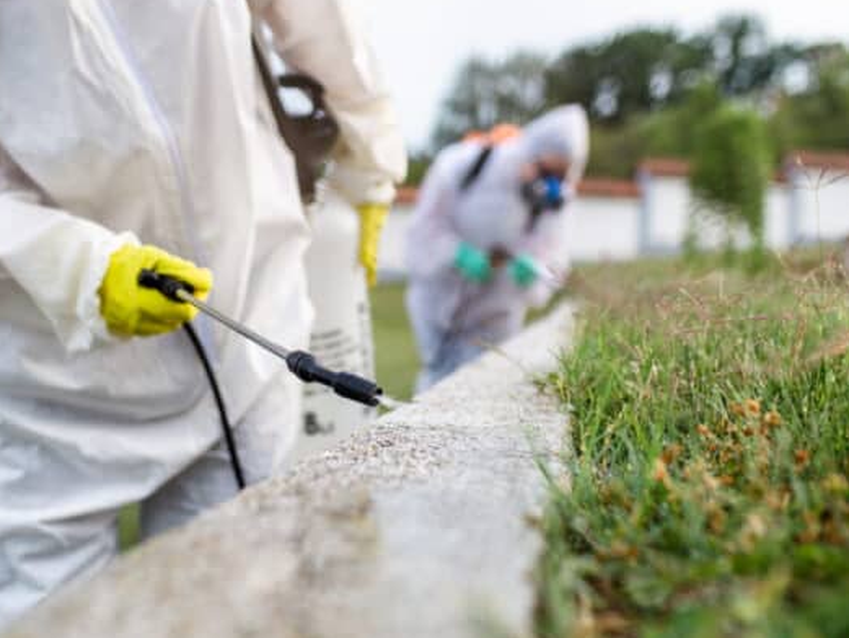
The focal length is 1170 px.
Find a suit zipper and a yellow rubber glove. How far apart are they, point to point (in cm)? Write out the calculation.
Suit zipper: pixel (132, 64), depth ≈ 167.0 cm
Yellow rubber glove: pixel (142, 301), depth ≈ 158.8 cm
Difference across the image ≈ 33.9 cm
Depth difference = 167.0 - 158.8 = 8.2 cm
Total distance = √(difference across the image² + depth difference²) = √(33.9² + 8.2²) = 34.9 cm
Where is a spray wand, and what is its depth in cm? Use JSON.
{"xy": [290, 359], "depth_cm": 156.4}
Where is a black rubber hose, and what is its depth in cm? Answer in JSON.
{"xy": [219, 407], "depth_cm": 180.4}
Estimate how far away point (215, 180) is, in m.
1.749
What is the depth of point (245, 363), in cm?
182.5
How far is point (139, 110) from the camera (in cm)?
165.2
